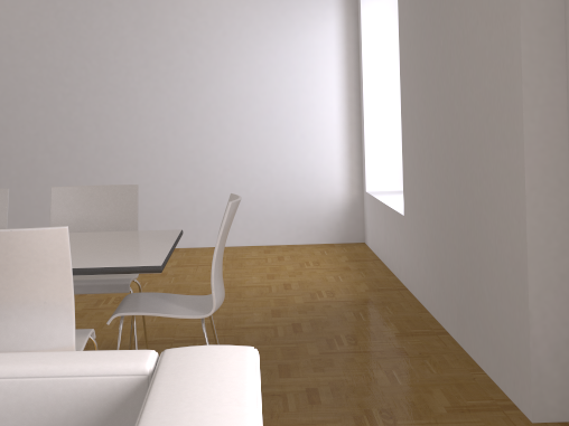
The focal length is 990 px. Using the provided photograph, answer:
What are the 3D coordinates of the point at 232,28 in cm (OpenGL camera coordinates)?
(-51, 182, -965)

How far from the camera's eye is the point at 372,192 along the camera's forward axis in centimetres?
946

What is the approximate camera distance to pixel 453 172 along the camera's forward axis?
5.50 meters

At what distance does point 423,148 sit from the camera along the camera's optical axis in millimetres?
6365

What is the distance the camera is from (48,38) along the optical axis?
959cm

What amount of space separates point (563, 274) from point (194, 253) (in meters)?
5.70

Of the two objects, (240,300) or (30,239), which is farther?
(240,300)

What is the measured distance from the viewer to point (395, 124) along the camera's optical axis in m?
9.57

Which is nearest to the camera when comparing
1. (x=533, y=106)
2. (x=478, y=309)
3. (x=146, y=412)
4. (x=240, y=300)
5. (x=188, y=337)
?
(x=146, y=412)

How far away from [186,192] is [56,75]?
1724 millimetres

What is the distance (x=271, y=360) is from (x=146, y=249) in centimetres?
130

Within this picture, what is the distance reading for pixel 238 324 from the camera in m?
6.20

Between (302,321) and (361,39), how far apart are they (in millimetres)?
4067

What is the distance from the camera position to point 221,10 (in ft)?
31.6

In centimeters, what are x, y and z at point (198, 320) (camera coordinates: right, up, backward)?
(-54, -67, -636)

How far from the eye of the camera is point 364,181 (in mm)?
9714

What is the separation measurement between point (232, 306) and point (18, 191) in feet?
12.5

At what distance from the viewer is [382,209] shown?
849 centimetres

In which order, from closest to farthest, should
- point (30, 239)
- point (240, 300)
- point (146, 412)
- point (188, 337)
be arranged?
point (146, 412) → point (30, 239) → point (188, 337) → point (240, 300)

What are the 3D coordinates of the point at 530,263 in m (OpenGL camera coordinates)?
(1.00, -0.20, -4.11)

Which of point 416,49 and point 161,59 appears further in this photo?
point 161,59

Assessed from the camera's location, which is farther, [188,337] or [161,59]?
[161,59]

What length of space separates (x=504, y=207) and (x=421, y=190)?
210cm
